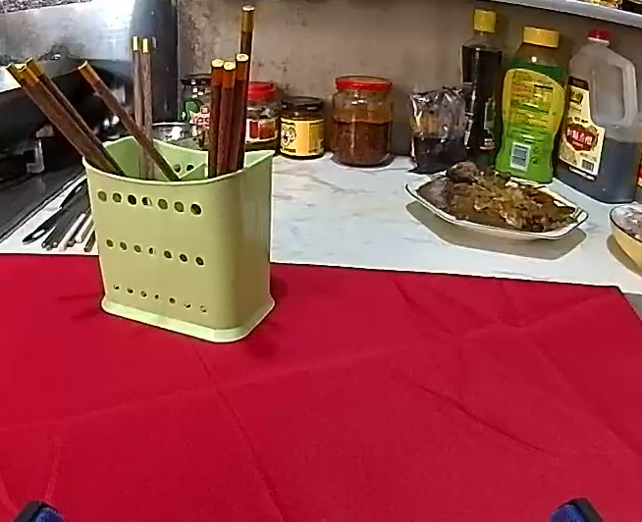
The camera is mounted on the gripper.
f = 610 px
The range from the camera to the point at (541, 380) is 17.0 in.
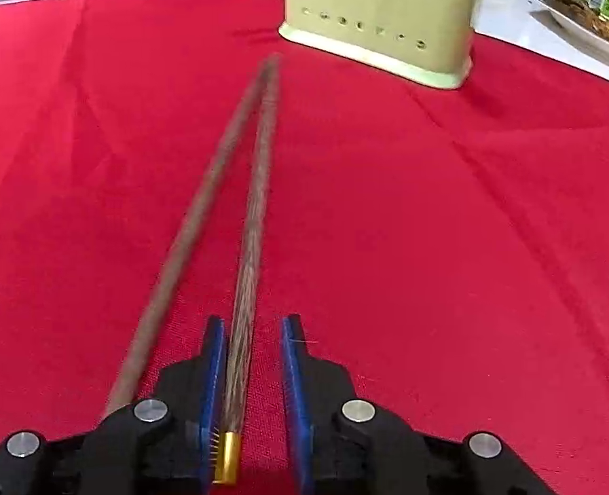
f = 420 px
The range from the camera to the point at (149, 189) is 6.8 in.
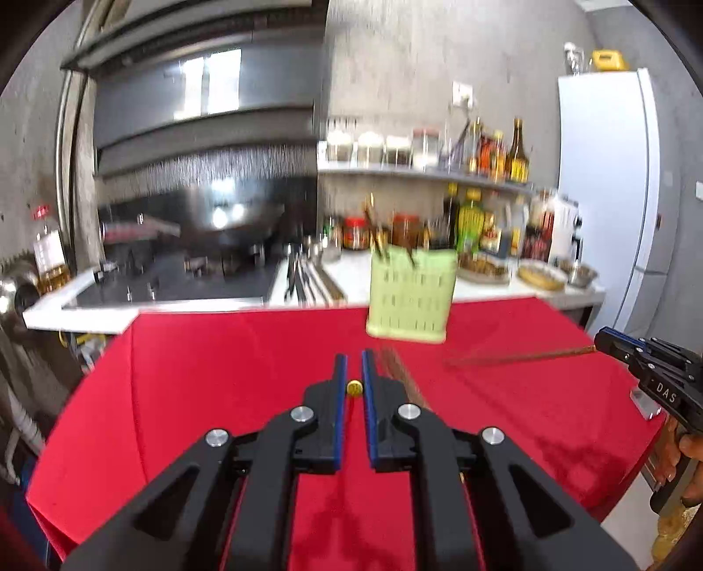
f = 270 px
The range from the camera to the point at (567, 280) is 28.0 in.
